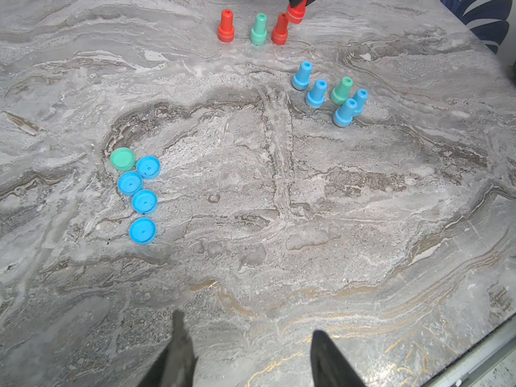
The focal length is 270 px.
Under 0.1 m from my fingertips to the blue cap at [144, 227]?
nope

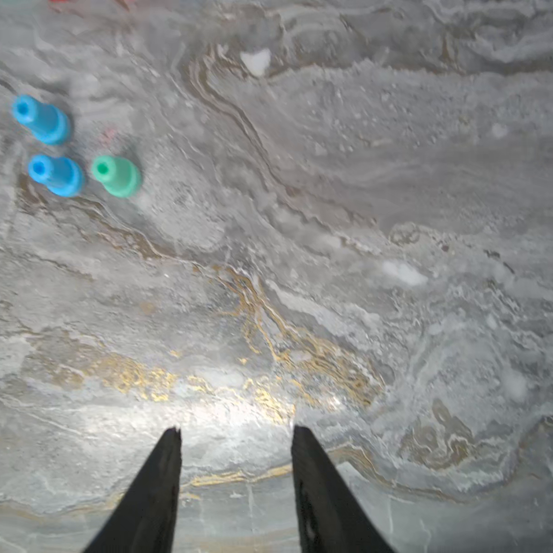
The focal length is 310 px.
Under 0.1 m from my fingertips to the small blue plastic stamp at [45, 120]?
nope

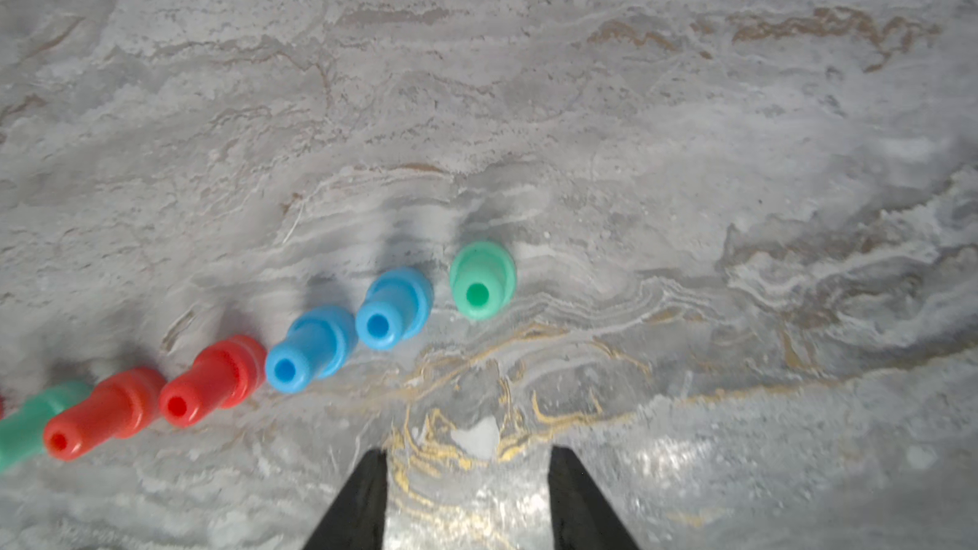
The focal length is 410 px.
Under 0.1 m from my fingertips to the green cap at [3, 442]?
nope

